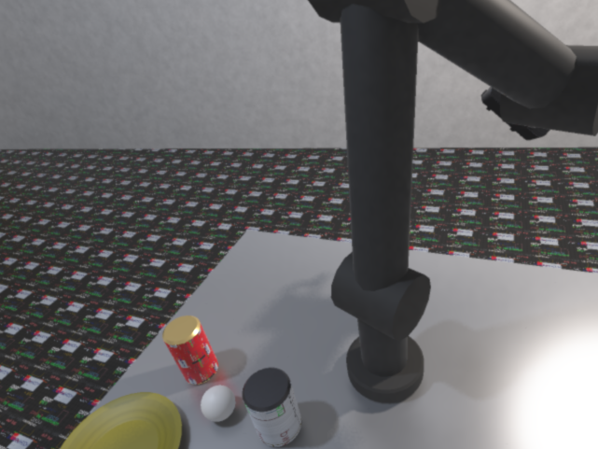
Does the can at <272, 406> lie beyond 300 millimeters of the camera? Answer yes or no.
yes
Camera-to-ball at <217, 403> range? Tell me briefly.
I'd say 649 millimeters.
am i right that the spot at <348, 203> is further from camera than the spot at <398, 364>
Answer yes or no.
yes
